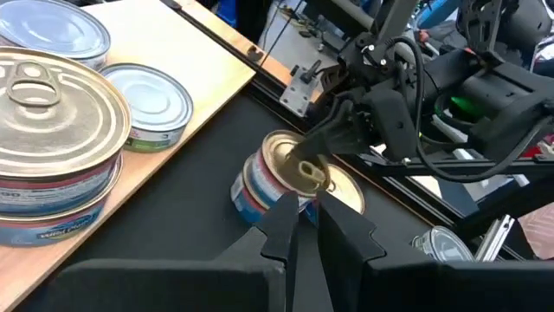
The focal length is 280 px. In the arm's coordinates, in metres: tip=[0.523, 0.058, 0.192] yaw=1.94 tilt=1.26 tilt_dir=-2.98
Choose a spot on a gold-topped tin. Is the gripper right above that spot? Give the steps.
Gold-topped tin: pixel (290, 165)
Where the gripper would land: below the image
Offset right in the image ≈ 0.054 m
Offset up in the image ≈ 0.137 m
Image right, in the arm's axes = (cos(yaw), sin(yaw)) = (cos(1.94), sin(1.94)) = (-0.361, 0.933)
Image up, in the arm's axes = (-sin(yaw), cos(yaw)) = (-0.933, -0.361)
Move = offset right × image right + offset up × image up = 0.054 × (-0.361, 0.933) + 0.137 × (-0.933, -0.361) = (-0.147, 0.001) m
New position = tip + move = (0.523, 0.058) + (-0.147, 0.001) = (0.376, 0.059) m
Length of the move = √((-0.147)² + 0.001²) = 0.147 m
Lined up (within 0.02 m)? 0.147 ≥ 0.02, so no
